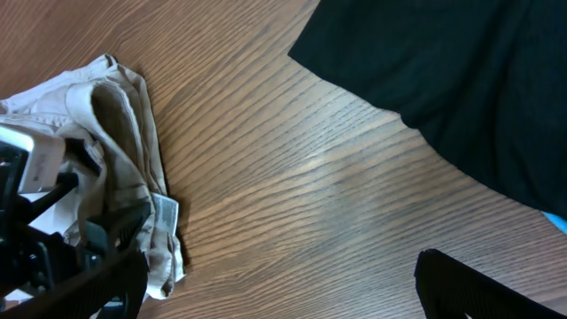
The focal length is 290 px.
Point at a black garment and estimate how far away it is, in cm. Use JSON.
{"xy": [452, 62], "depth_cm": 19.6}
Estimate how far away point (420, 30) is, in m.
0.200
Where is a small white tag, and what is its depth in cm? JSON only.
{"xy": [166, 205], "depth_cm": 29.8}
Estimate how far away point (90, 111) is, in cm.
26.7
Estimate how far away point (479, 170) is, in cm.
19.9
